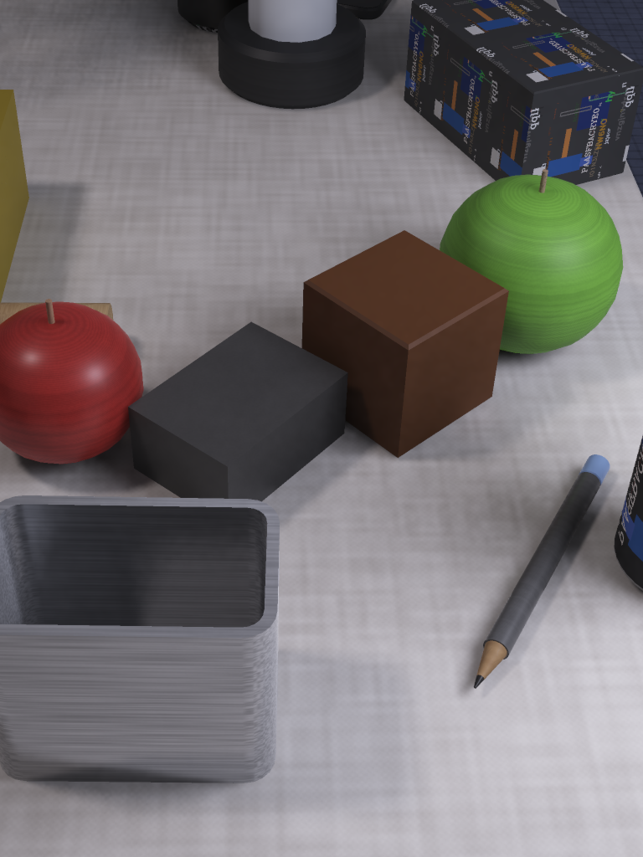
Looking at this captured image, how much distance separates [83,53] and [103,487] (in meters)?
0.395

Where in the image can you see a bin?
(138, 673)

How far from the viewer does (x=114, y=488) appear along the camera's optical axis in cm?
50.1

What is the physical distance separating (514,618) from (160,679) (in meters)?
0.140

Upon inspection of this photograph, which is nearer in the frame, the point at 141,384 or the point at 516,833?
the point at 516,833

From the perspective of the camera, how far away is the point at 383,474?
512 mm

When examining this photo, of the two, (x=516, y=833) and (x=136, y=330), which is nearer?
(x=516, y=833)

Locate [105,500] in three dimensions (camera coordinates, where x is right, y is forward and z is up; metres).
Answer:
(-0.068, 0.392, -0.023)

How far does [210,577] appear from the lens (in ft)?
1.358

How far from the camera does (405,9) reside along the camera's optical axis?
33.65 inches

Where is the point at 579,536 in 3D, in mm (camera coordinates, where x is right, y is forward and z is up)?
(101, 489, -42)

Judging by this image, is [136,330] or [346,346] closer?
[346,346]

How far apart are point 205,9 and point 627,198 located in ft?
1.009

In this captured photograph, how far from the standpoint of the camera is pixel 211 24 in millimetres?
809

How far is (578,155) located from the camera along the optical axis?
2.210ft

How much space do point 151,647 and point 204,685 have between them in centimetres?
2.3

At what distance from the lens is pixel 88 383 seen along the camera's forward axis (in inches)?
18.63

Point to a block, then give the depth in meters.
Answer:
[239,418], 0.485 meters

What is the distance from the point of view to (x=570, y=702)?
0.430 metres
